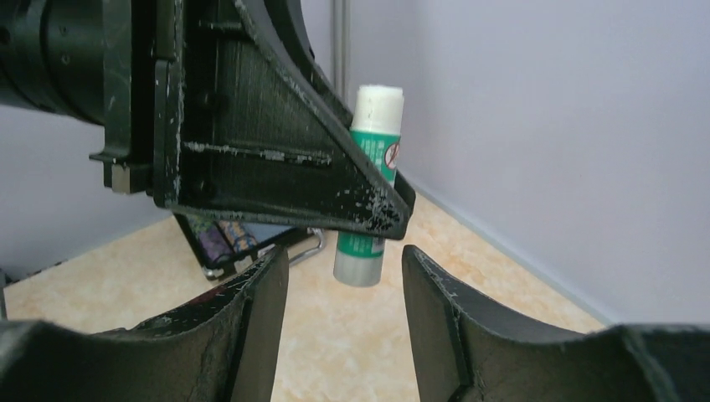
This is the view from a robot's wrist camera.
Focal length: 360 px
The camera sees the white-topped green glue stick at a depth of 13 centimeters.
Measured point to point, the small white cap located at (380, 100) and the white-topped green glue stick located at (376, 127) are 1 centimeter apart.
